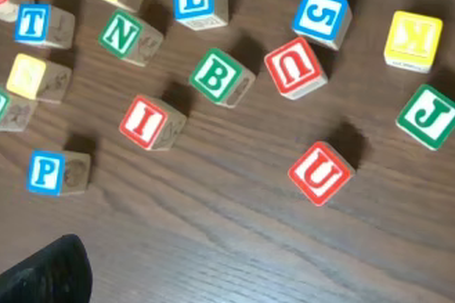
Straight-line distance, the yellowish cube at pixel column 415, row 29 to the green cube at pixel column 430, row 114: fifty-three millimetres.
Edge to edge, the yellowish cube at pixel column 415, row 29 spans twenty-nine millimetres.
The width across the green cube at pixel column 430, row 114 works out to twenty-nine millimetres.
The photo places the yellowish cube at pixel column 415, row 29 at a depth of two hundred seventy-nine millimetres.
